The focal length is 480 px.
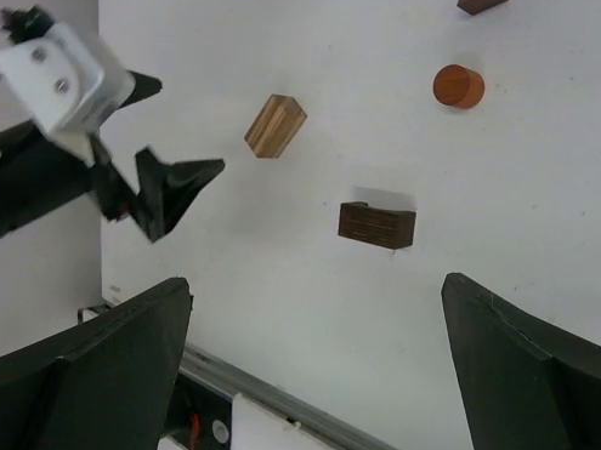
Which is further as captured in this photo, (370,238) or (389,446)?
(389,446)

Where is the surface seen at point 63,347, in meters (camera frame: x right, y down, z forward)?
(-0.045, 0.023, 0.093)

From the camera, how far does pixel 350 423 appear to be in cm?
47.1

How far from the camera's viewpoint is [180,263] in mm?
646

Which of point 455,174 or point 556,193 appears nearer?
point 556,193

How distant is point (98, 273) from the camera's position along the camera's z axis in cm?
88.1

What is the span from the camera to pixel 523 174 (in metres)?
0.335

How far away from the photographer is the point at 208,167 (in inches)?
14.51

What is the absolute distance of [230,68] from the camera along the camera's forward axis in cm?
53.9

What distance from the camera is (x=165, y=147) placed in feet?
2.099

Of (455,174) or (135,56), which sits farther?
(135,56)

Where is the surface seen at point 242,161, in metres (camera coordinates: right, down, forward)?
(-0.064, -0.070, 0.541)

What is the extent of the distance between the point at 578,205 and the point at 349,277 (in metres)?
0.210

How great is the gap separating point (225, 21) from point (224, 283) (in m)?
0.301

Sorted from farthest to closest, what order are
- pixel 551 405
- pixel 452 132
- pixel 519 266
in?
1. pixel 452 132
2. pixel 519 266
3. pixel 551 405

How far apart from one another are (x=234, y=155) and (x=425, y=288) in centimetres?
26.8

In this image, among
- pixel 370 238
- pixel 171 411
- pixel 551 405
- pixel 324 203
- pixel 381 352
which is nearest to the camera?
pixel 551 405

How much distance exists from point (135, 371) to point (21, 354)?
0.084ft

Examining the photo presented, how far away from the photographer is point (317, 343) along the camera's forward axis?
0.490 meters

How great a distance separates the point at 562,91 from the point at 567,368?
0.298 m

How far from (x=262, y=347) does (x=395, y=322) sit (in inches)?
7.33

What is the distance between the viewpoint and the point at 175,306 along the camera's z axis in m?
0.137

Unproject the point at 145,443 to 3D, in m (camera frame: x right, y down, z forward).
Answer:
(-0.037, 0.052, 0.115)
